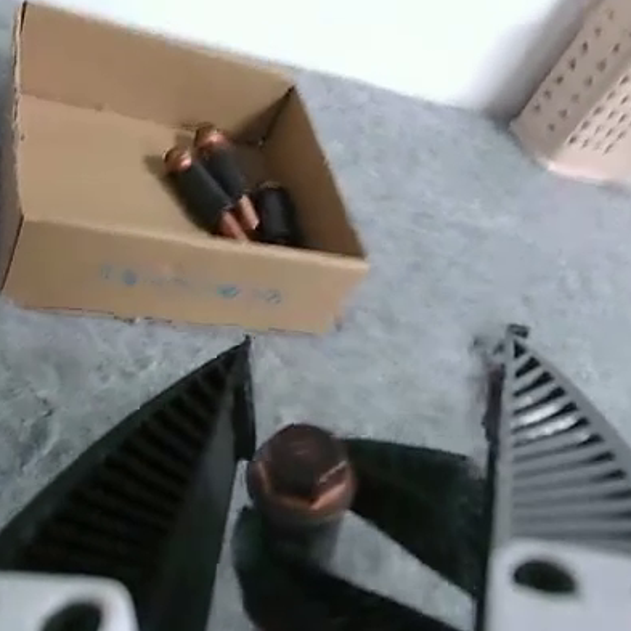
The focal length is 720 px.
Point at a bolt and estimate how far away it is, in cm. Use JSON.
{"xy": [299, 474], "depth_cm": 13.6}
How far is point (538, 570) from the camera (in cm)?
7.7
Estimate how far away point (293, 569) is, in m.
0.130
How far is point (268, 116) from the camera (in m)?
0.437
